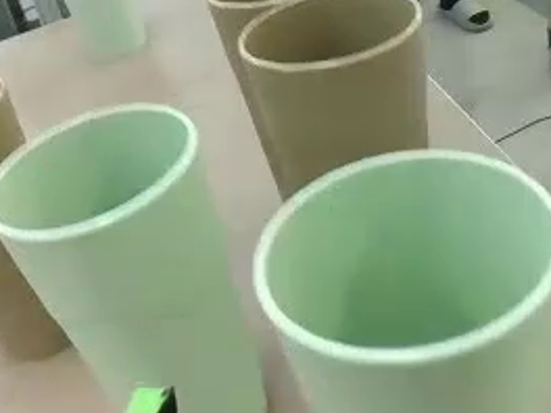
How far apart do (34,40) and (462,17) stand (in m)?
2.023

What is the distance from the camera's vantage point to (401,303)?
10.36 inches

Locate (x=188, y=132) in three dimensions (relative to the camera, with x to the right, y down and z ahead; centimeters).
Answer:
(-3.3, -2.8, 28.6)

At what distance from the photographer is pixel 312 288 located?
0.237m

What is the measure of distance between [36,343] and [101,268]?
202 mm

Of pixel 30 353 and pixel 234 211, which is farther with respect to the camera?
pixel 234 211

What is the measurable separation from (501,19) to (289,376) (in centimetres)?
251.0

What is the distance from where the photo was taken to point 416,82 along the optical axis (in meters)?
0.331

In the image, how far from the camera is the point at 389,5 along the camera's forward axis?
1.144 ft

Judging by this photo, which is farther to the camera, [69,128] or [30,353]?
[30,353]

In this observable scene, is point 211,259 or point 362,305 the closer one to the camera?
point 362,305

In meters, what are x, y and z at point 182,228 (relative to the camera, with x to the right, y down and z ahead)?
(-0.034, 0.008, 0.270)

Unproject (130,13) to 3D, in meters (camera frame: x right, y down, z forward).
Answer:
(-0.159, -0.208, 0.786)

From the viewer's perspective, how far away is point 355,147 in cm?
33.4

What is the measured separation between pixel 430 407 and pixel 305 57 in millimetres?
236

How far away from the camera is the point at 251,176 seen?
0.545m

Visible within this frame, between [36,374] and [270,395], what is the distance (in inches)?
5.94

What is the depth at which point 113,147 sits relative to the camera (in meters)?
0.323

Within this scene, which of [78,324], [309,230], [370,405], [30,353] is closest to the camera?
[370,405]

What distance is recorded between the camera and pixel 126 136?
32.0 centimetres

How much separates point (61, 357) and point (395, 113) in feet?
0.829

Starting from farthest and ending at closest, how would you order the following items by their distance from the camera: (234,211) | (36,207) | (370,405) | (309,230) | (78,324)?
(234,211) → (36,207) → (78,324) → (309,230) → (370,405)

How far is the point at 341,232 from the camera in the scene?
0.242 metres
